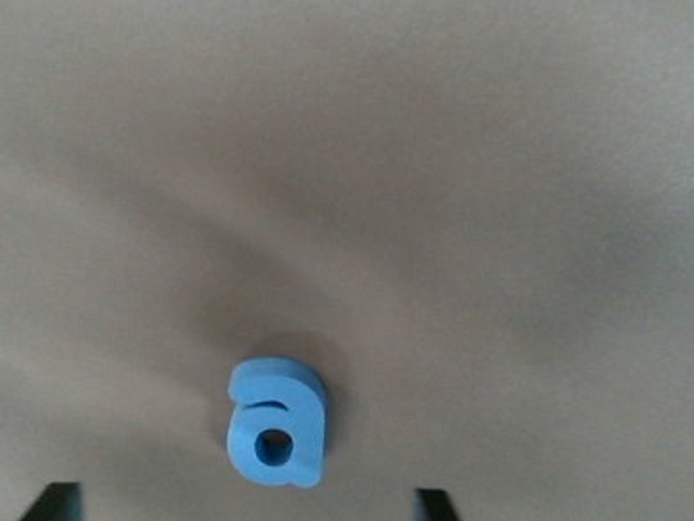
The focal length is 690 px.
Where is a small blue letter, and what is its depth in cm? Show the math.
Pixel: (280, 425)
Edges: (230, 420), (326, 424)
Size in the image = sqrt((326 - 230)^2 + (424 - 420)^2) = 96 px
True size ≈ 2.3 cm
Distance from the camera = focal length * true size / size in the image = 690 * 2.3 / 96 = 16.5 cm
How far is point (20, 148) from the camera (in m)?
0.152
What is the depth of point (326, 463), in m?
0.182
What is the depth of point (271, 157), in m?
0.150
